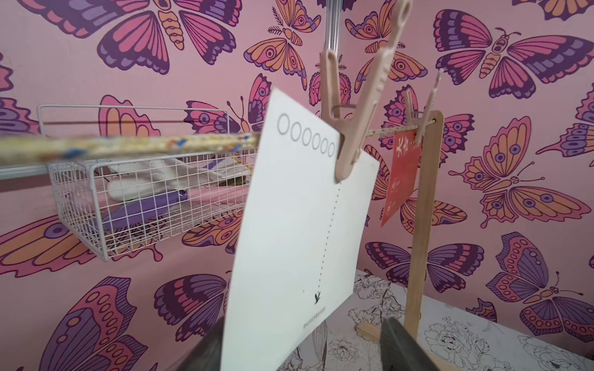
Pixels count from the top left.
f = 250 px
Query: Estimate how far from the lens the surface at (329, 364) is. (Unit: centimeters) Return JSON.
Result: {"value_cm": 50.3}
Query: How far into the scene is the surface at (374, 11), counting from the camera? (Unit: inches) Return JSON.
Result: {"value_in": 27.5}
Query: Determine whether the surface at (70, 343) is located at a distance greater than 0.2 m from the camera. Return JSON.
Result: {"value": true}
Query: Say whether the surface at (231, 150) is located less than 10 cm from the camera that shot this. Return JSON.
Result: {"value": true}
